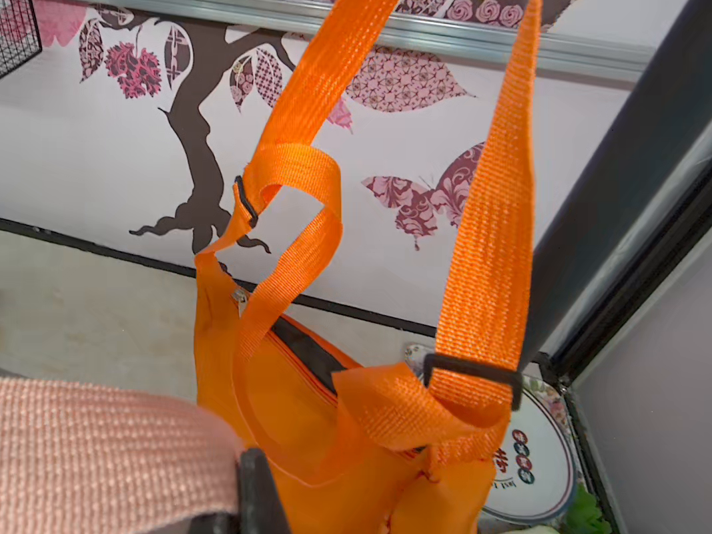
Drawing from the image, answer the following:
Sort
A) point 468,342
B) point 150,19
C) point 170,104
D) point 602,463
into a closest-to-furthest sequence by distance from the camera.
point 468,342 < point 150,19 < point 170,104 < point 602,463

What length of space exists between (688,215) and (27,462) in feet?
2.469

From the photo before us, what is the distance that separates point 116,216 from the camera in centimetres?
70.7

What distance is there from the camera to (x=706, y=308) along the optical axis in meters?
0.663

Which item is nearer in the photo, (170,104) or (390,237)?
(170,104)

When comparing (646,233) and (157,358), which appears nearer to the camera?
(157,358)

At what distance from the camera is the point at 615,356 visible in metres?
0.786

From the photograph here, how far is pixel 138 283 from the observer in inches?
27.02

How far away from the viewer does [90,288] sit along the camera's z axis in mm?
649

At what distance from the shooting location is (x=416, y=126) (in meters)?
0.631

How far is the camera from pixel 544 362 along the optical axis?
856mm

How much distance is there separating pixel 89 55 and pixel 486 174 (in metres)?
0.616

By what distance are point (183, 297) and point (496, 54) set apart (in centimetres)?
53.1

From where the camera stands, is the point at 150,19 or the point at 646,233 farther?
the point at 646,233

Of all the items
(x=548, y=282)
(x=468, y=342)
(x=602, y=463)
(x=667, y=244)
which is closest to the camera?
(x=468, y=342)

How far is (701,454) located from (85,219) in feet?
2.919

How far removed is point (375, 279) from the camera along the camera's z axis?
2.594 ft

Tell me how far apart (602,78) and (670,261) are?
0.252 meters

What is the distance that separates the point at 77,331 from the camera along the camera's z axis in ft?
1.952

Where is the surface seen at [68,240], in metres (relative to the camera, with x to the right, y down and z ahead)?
(-0.519, -0.041, 0.716)

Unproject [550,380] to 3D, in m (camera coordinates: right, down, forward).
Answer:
(0.288, 0.160, 0.827)

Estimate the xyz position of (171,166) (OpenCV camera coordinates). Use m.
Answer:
(-0.291, -0.148, 0.653)

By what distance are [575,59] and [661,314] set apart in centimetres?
35.2
